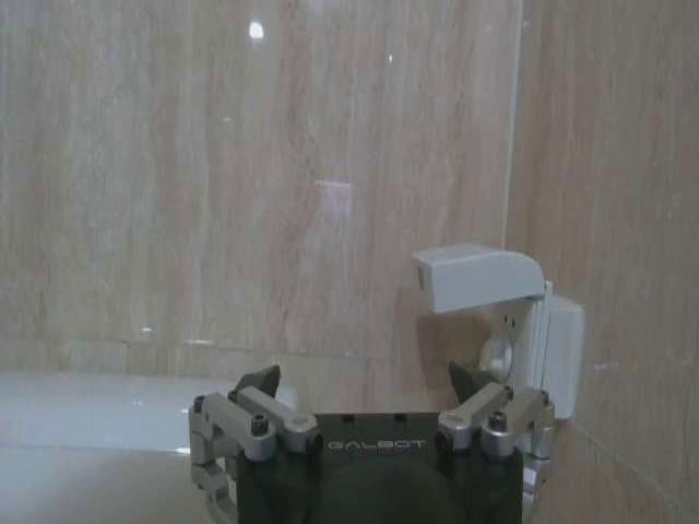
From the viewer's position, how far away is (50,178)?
42.6 cm

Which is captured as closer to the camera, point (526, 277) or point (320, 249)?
point (526, 277)

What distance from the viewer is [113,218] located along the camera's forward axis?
0.43 m

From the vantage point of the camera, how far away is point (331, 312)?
462 mm

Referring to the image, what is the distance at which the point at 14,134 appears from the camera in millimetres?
423

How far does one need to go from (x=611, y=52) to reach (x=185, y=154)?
0.48 metres

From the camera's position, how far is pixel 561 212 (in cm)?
39.8

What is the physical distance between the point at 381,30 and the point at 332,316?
0.975 feet

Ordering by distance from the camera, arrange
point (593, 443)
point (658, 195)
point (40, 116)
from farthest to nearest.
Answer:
point (40, 116)
point (593, 443)
point (658, 195)

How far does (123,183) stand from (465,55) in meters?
0.47

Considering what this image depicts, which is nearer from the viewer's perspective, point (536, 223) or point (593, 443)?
point (593, 443)

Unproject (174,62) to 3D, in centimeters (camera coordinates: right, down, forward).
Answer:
(-22.5, -19.5, 44.5)

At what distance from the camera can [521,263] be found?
0.29 meters

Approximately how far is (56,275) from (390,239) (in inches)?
16.32

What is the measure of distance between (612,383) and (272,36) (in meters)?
0.48

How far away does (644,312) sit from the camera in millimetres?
295

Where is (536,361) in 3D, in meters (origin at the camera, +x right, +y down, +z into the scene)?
(0.180, 0.069, 0.341)

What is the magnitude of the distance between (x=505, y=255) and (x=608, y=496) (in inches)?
8.14

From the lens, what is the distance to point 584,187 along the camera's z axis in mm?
365

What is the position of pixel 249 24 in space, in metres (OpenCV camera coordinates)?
(-0.133, -0.238, 0.457)

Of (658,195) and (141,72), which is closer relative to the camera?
(658,195)

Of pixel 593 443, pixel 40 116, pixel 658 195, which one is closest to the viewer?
pixel 658 195

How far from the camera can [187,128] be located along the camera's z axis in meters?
0.44
